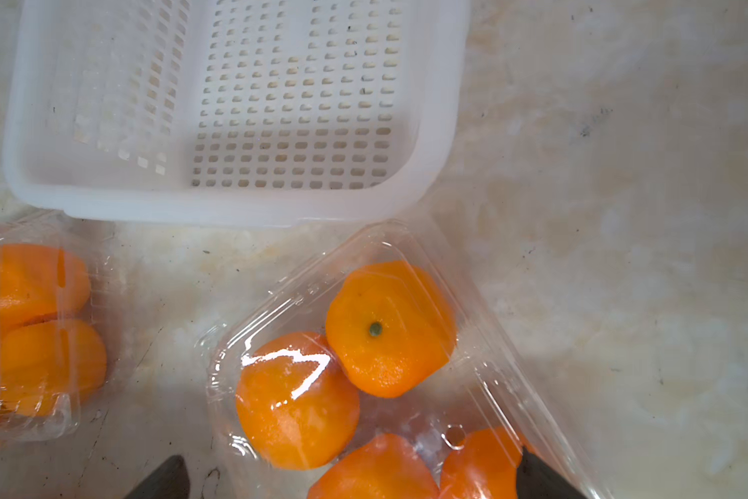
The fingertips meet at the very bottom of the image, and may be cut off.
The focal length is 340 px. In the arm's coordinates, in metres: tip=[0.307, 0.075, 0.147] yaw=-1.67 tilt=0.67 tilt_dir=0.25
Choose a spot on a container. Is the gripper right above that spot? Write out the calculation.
Container: at (479, 395)
Spot straight below the gripper: (402, 400)
Offset right in the picture ≈ 0.050 m
Offset up in the picture ≈ 0.006 m
Picture right, in the arm's axes = (cos(yaw), sin(yaw)) = (cos(-1.67), sin(-1.67)) = (-0.099, -0.995)
Picture up, in the arm's axes = (-sin(yaw), cos(yaw)) = (0.995, -0.099)
Move = offset right · picture right + offset up · picture up = 0.050 · (-0.099, -0.995) + 0.006 · (0.995, -0.099) = (0.001, -0.050) m
New position = tip + move = (0.307, 0.075) + (0.001, -0.050) = (0.308, 0.025) m
Distance to move = √(0.001² + (-0.050)²) = 0.050 m
Lined up (within 0.02 m)? 0.050 ≥ 0.02, so no
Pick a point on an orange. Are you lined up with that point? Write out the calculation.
Orange: at (392, 332)
Spot straight below the gripper: (402, 400)
Offset right in the picture ≈ 0.001 m
Offset up in the picture ≈ 0.041 m
Picture right, in the arm's axes = (cos(yaw), sin(yaw)) = (cos(-1.67), sin(-1.67)) = (-0.099, -0.995)
Picture up, in the arm's axes = (-sin(yaw), cos(yaw)) = (0.995, -0.099)
Move = offset right · picture right + offset up · picture up = 0.001 · (-0.099, -0.995) + 0.041 · (0.995, -0.099) = (0.041, -0.005) m
New position = tip + move = (0.307, 0.075) + (0.041, -0.005) = (0.348, 0.070) m
Distance to move = √(0.041² + (-0.005)²) = 0.041 m
Lined up (within 0.02 m)? 0.041 ≥ 0.02, so no
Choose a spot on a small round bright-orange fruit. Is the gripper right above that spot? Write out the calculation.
Small round bright-orange fruit: at (299, 401)
Spot straight below the gripper: (402, 400)
Offset right in the picture ≈ -0.052 m
Offset up in the picture ≈ 0.006 m
Picture right, in the arm's axes = (cos(yaw), sin(yaw)) = (cos(-1.67), sin(-1.67)) = (-0.099, -0.995)
Picture up, in the arm's axes = (-sin(yaw), cos(yaw)) = (0.995, -0.099)
Move = offset right · picture right + offset up · picture up = -0.052 · (-0.099, -0.995) + 0.006 · (0.995, -0.099) = (0.011, 0.051) m
New position = tip + move = (0.307, 0.075) + (0.011, 0.051) = (0.318, 0.126) m
Distance to move = √(0.011² + 0.051²) = 0.052 m
Lined up (within 0.02 m)? 0.052 ≥ 0.02, so no
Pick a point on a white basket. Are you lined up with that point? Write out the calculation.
White basket: at (262, 108)
Spot straight below the gripper: (402, 400)
Offset right in the picture ≈ -0.113 m
Offset up in the picture ≈ 0.218 m
Picture right, in the arm's axes = (cos(yaw), sin(yaw)) = (cos(-1.67), sin(-1.67)) = (-0.099, -0.995)
Picture up, in the arm's axes = (-sin(yaw), cos(yaw)) = (0.995, -0.099)
Move = offset right · picture right + offset up · picture up = -0.113 · (-0.099, -0.995) + 0.218 · (0.995, -0.099) = (0.228, 0.091) m
New position = tip + move = (0.307, 0.075) + (0.228, 0.091) = (0.535, 0.166) m
Distance to move = √(0.228² + 0.091²) = 0.245 m
Lined up (within 0.02 m)? 0.245 ≥ 0.02, so no
